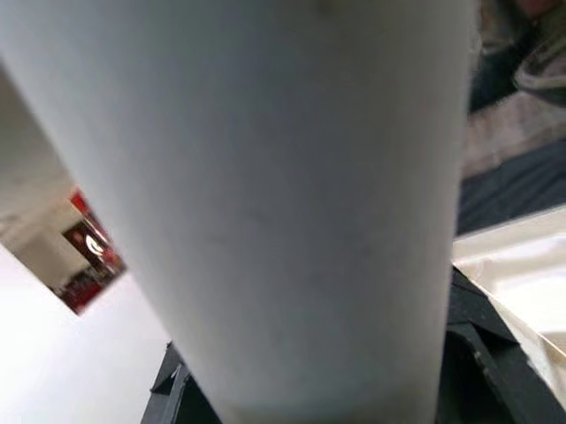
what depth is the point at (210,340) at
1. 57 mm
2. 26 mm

1.

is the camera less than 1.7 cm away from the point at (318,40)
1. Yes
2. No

2.

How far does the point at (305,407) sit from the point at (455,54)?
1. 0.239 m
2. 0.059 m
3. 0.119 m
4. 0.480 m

2.

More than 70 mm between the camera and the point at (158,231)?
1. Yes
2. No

2.

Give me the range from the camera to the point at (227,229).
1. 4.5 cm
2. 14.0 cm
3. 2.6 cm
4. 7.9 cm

1.

